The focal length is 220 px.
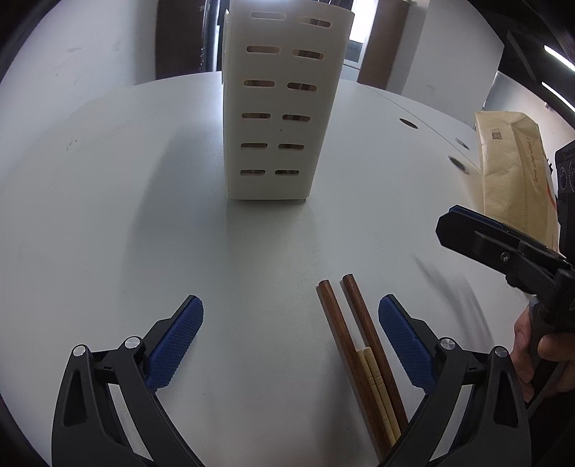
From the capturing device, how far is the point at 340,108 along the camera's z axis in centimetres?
41.5

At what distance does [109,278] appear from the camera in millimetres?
121

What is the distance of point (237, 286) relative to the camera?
0.140m

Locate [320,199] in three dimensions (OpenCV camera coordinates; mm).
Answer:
(28, -36, 208)

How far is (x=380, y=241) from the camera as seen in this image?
0.609ft

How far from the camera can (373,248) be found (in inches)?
7.05

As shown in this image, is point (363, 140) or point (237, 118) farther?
point (363, 140)

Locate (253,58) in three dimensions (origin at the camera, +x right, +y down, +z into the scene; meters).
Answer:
(-0.022, -0.105, 0.097)

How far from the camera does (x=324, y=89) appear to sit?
120mm

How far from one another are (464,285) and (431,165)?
25.0cm

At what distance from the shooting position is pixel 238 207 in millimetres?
186

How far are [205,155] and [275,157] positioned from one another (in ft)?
0.395

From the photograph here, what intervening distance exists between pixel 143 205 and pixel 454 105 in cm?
310.1

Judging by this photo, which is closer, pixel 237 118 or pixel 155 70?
pixel 237 118

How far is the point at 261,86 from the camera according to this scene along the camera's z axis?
0.112m

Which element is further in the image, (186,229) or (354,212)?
(354,212)

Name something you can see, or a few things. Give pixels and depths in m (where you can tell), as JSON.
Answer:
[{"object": "paper bag", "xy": [517, 172]}, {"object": "cream utensil holder", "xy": [276, 108], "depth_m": 0.127}]

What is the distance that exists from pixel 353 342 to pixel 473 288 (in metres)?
0.154
